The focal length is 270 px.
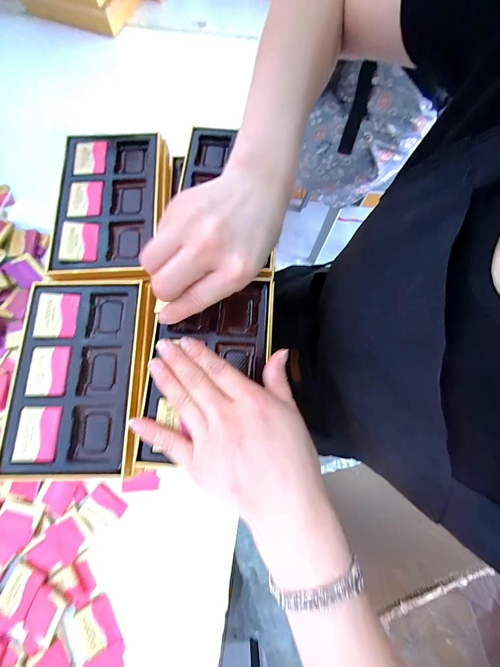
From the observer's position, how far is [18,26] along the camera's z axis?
43.9cm

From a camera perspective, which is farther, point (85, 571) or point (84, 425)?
point (85, 571)

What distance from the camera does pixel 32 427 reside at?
8.45 inches

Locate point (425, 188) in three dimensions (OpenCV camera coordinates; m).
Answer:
(0.117, -0.096, 0.181)

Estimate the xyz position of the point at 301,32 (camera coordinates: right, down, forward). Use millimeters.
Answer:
(42, -243, 218)

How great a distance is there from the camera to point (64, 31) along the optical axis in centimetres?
45.5

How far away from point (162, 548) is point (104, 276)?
0.28 meters

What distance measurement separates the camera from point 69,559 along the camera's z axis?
0.868 feet

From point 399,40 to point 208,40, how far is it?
407 millimetres

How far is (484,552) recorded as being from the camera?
0.443 ft

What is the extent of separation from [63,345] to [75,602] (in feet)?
0.80

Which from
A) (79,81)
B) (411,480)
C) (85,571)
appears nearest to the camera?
(411,480)

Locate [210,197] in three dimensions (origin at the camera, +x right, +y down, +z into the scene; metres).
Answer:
(-0.025, -0.086, 0.171)

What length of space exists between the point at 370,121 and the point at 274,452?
0.75 metres

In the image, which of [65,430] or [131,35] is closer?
[65,430]

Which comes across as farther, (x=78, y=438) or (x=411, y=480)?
(x=78, y=438)

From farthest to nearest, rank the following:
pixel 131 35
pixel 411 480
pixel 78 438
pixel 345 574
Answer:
1. pixel 131 35
2. pixel 78 438
3. pixel 411 480
4. pixel 345 574

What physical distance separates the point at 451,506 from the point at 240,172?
0.24 metres

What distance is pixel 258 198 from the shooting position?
0.18m

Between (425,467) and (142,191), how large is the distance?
1.096ft

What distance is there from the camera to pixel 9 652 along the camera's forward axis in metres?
0.25

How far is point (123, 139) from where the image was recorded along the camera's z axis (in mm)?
286

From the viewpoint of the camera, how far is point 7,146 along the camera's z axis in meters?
0.61
